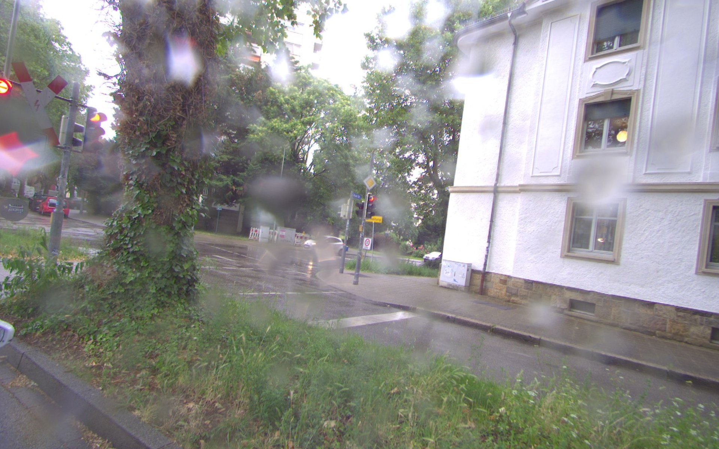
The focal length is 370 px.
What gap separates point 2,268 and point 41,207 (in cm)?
3349

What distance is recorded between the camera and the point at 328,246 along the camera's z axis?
29.5 m

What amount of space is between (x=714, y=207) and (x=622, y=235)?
1.99 m

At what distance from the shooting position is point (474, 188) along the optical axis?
1412 cm

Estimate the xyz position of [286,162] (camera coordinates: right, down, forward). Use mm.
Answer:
(-7726, -7202, 38241)

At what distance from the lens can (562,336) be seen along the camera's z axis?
810 cm

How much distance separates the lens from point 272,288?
382 inches

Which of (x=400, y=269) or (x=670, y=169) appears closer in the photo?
(x=670, y=169)

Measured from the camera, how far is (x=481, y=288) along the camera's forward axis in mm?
13389

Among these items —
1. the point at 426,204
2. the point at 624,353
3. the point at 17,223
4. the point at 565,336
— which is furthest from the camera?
the point at 426,204

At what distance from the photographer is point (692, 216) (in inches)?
367

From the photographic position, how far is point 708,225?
9.09 metres

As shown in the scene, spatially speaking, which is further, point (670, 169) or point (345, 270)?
point (345, 270)

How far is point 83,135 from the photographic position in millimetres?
6945

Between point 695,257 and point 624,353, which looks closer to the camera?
point 624,353

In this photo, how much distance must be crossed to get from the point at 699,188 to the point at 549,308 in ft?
15.7

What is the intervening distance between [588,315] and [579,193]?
3523 mm

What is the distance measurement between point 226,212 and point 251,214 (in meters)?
10.4

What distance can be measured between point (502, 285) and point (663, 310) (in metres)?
4.46

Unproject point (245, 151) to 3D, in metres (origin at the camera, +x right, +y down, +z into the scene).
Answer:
(-10.55, -7.33, 33.79)

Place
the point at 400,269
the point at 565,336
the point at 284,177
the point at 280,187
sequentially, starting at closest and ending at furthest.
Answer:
the point at 565,336, the point at 400,269, the point at 280,187, the point at 284,177

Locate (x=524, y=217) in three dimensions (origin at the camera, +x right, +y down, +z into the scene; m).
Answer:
(5.48, -0.55, 12.41)

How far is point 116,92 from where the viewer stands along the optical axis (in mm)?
4207
